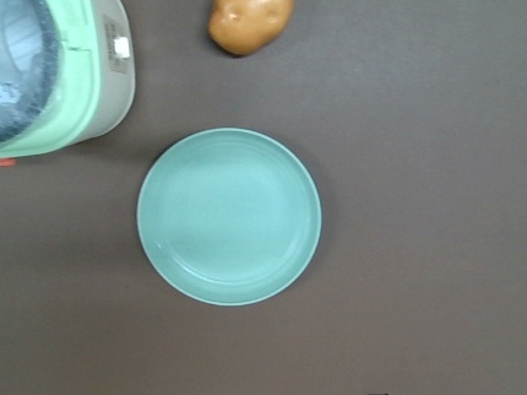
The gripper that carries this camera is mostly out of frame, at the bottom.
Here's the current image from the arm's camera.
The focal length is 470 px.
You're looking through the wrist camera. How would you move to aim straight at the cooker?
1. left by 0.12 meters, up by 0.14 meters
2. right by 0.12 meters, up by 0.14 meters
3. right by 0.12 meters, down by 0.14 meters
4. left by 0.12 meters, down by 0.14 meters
1
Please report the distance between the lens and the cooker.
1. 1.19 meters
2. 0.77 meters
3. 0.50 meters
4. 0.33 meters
4
